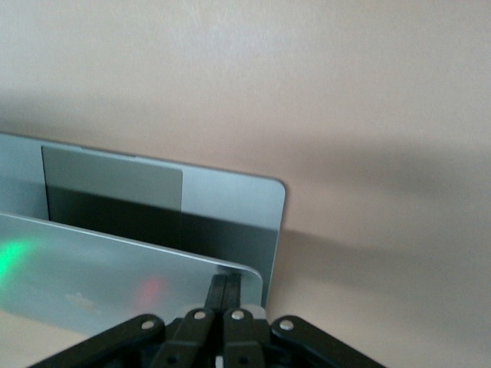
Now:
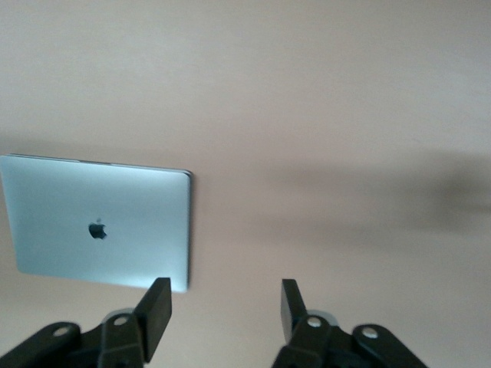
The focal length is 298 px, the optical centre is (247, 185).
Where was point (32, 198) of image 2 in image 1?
[9, 204]
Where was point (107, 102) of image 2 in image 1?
[132, 37]
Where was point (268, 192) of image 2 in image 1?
[438, 235]
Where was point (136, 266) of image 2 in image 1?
hidden
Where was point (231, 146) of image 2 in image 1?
[374, 138]
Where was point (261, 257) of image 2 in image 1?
[396, 349]
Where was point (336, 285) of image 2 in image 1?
out of view
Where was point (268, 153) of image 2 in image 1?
[454, 158]
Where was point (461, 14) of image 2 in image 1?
out of view
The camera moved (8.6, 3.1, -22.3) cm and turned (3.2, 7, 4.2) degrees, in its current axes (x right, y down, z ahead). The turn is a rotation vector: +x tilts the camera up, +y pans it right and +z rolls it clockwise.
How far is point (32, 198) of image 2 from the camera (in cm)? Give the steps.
Same point in image 1: (9, 204)
Lens distortion: small
With the camera's turn undone = (9, 204) rotated by (-3.2, -7, -4.2) degrees = (-57, 245)
Disparity in x = -57 − 32 = -89 px
Pixels from centre = -57 − 247 = -304 px
Depth = (focal length × move right − pixels from centre × move ahead) / disparity = (298 × 8.6 − (-304) × (-22.3)) / (-89) = (2562.8 − 6779.2) / (-89) = -4216.4 / (-89) = 47.4 cm
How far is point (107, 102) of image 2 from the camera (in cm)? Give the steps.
Same point in image 1: (132, 37)
Lens distortion: small
With the camera's turn undone = (132, 37) rotated by (-3.2, -7, -4.2) degrees = (81, 60)
Disparity in y = 60 − 102 = -42 px
Pixels from centre = 60 − 185 = -125 px
Depth = (focal length × move down − pixels from centre × move ahead) / disparity = (298 × 3.1 − (-125) × (-22.3)) / (-42) = (923.8 − 2787.5) / (-42) = -1863.7 / (-42) = 44.4 cm
